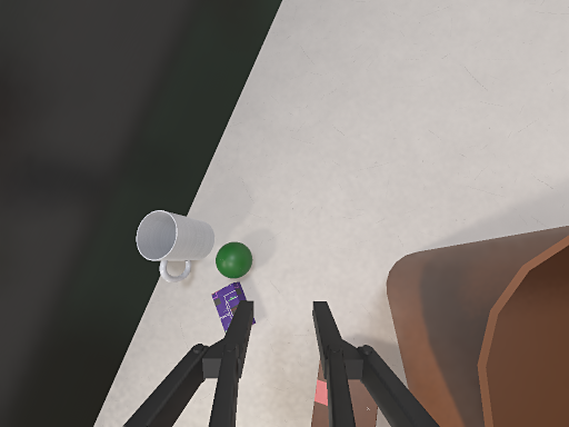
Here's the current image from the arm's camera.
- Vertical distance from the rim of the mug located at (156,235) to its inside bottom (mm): 96
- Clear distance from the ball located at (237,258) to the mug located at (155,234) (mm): 35
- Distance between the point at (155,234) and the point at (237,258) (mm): 153
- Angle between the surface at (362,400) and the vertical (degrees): 90
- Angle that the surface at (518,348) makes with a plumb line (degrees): 90
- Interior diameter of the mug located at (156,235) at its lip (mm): 72
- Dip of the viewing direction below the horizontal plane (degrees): 70
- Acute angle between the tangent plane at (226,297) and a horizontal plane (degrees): 0
